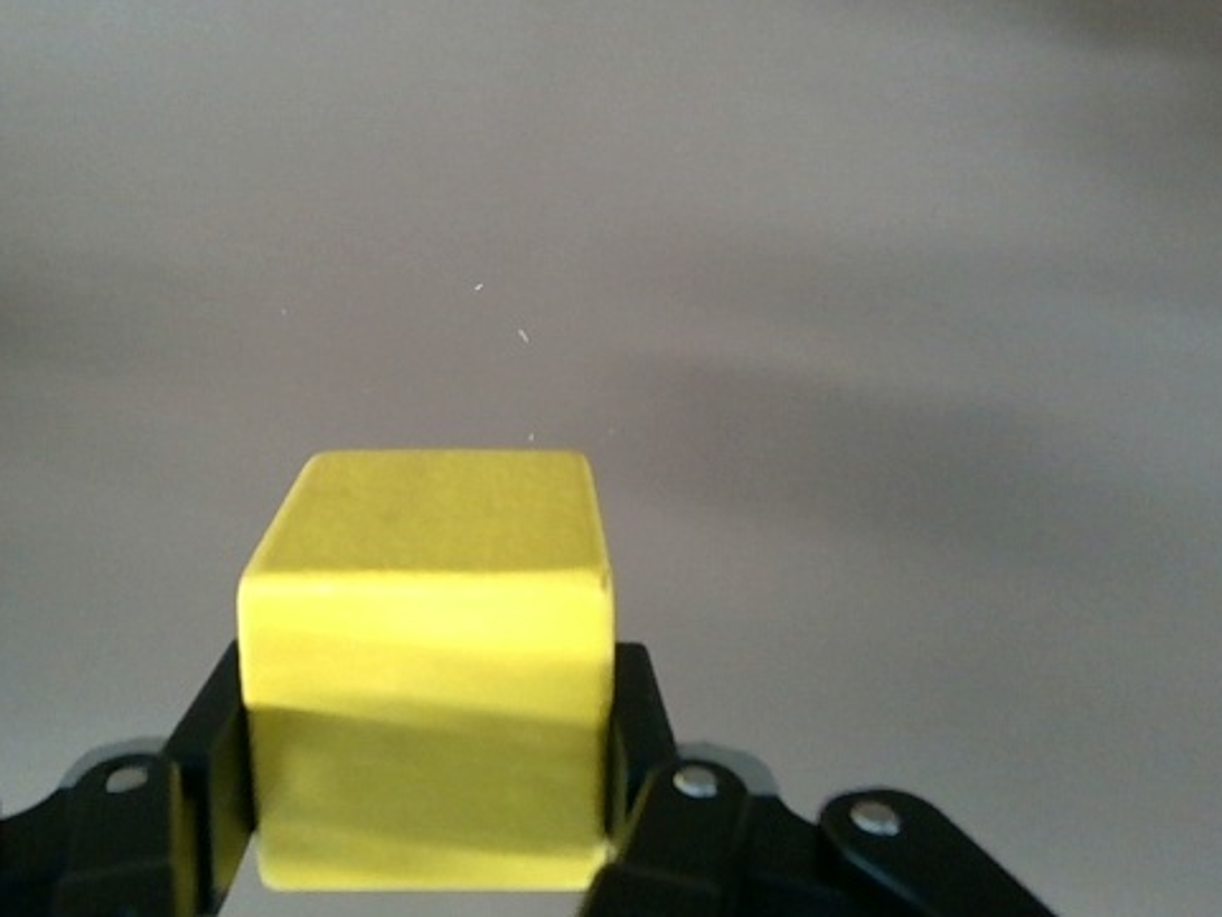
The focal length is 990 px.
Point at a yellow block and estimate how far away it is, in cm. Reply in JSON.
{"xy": [428, 608], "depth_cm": 12.9}
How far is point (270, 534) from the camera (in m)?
0.14
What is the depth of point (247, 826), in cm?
14.2
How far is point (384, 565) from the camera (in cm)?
13.2
